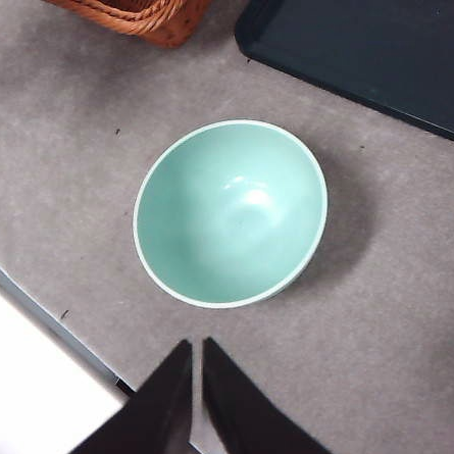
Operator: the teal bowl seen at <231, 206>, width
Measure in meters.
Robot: Approximately 0.122m.
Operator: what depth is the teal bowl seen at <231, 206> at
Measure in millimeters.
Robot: Approximately 332mm.
